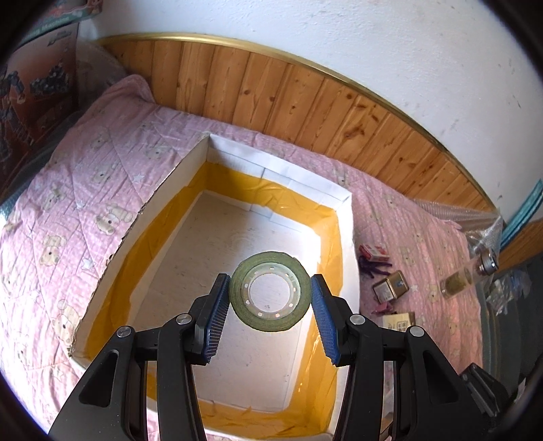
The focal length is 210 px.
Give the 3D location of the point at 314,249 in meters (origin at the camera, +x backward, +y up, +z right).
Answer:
(-0.347, -0.042, 0.078)

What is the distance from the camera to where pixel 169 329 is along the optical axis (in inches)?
2.71

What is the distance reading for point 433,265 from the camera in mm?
454

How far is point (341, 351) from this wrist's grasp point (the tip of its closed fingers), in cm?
7.2

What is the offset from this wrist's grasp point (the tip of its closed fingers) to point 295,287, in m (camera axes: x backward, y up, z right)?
(0.013, -0.002, 0.016)

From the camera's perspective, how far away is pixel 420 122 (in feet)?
1.35

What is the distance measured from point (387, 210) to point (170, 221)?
1.731 ft

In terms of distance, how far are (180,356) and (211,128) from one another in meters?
0.52

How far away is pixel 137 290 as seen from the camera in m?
0.21

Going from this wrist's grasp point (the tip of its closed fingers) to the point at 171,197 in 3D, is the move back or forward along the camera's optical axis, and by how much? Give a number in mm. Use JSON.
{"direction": "forward", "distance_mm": 96}

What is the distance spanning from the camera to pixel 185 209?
0.30 m

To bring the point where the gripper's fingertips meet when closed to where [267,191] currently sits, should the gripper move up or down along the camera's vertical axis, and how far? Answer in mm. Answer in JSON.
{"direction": "up", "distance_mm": 85}

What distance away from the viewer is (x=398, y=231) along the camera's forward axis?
0.48 meters

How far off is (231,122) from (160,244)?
0.42 metres

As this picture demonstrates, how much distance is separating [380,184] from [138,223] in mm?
620

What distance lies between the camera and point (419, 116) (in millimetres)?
399

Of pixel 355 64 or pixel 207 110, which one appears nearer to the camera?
pixel 355 64

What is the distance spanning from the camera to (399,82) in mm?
349

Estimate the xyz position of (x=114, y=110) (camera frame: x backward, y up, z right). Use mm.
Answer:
(-381, 303, -409)

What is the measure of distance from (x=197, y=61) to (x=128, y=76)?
20.7 centimetres

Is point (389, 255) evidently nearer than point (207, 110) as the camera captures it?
Yes

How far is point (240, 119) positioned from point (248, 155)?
1.011 ft

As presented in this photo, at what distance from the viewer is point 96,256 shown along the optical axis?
0.754 feet

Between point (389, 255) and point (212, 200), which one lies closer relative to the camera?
point (212, 200)

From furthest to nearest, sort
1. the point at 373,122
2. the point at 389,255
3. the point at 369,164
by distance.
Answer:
the point at 369,164, the point at 373,122, the point at 389,255

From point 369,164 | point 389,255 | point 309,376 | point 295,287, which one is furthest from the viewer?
point 369,164

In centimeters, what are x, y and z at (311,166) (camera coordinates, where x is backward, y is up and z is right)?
(-50.5, 14.7, 10.7)
